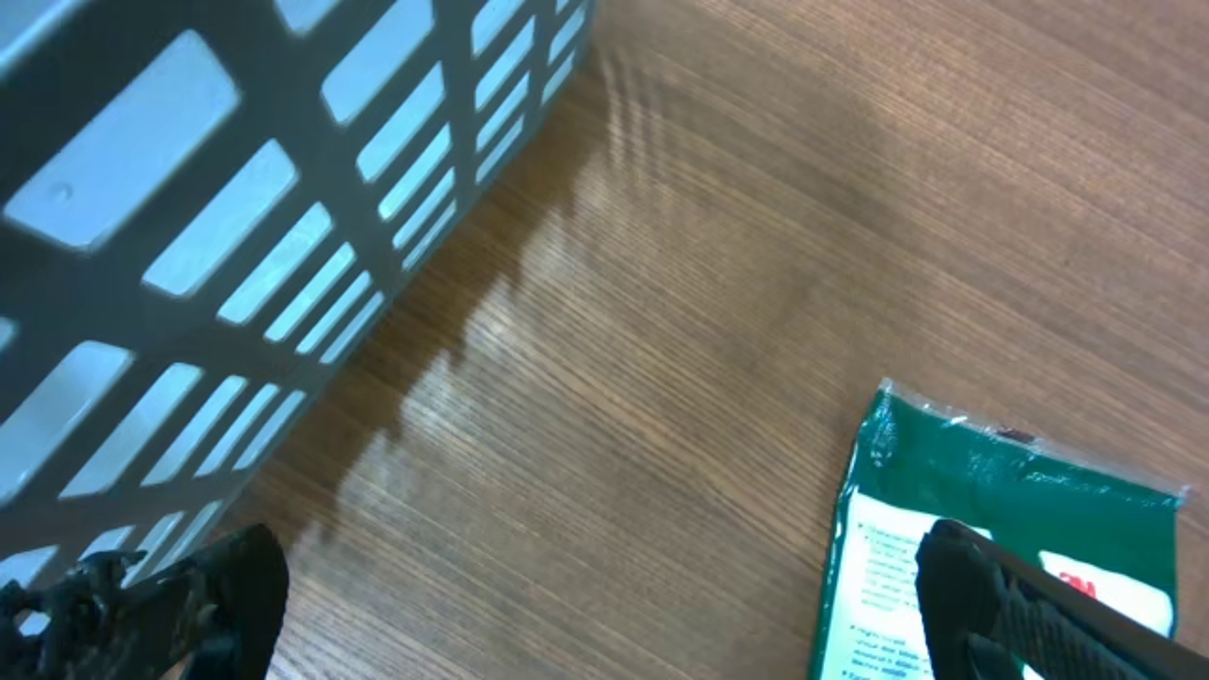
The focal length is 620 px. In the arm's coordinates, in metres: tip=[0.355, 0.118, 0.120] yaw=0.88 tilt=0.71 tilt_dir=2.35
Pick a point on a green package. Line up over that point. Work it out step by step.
Green package: at (1021, 510)
Where the gripper would land: (571, 523)
Gap right in the image ≈ 0.175 m
Gap up in the image ≈ 0.005 m
Image right, in the arm's axes = (cos(yaw), sin(yaw)) = (cos(0.88), sin(0.88)) = (0.637, 0.771)
Image up, in the arm's axes = (-sin(yaw), cos(yaw)) = (-0.771, 0.637)
Move = gap right * image right + gap up * image up = 0.175 * (0.637, 0.771) + 0.005 * (-0.771, 0.637) = (0.108, 0.138) m
Target = tip + move = (0.355, 0.118) + (0.108, 0.138) = (0.463, 0.256) m
Length of the move = sqrt(0.108^2 + 0.138^2) = 0.175 m
Lined up before the move (within 0.02 m)? 0.175 >= 0.02, so no
